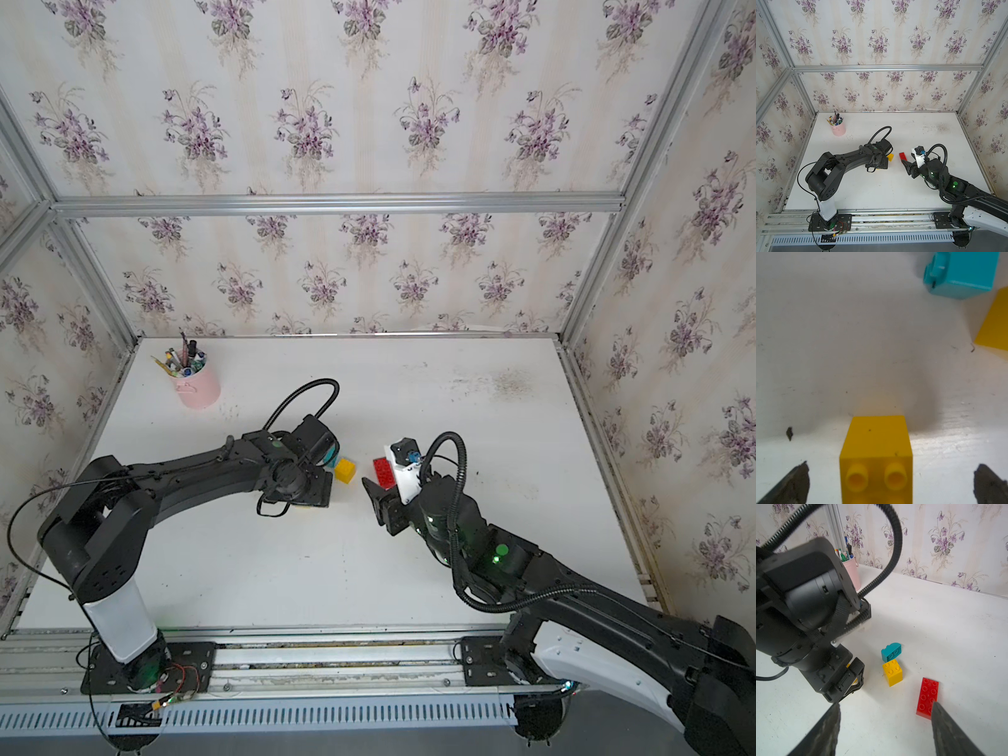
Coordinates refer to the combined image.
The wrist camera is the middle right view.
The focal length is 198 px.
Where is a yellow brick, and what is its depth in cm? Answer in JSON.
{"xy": [876, 474], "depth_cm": 8.5}
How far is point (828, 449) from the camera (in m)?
0.12
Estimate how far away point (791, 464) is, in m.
0.13
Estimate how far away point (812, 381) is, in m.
0.12
